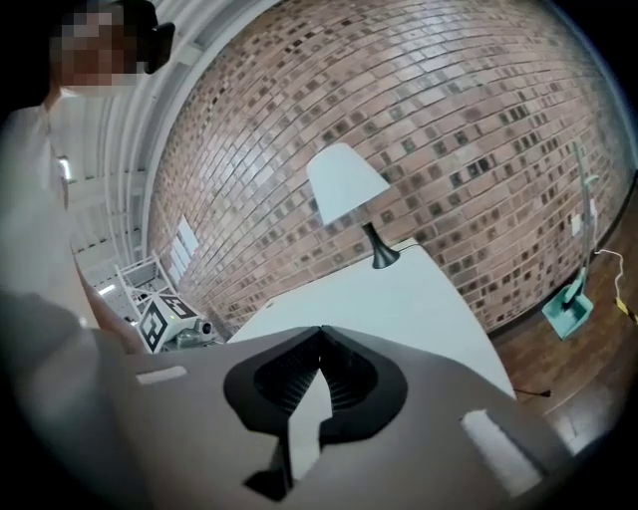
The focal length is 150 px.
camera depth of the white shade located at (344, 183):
33.4 cm
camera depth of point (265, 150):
56.7 cm
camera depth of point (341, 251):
61.6 cm
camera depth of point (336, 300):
41.5 cm
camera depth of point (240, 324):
115.6 cm
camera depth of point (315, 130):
47.9 cm
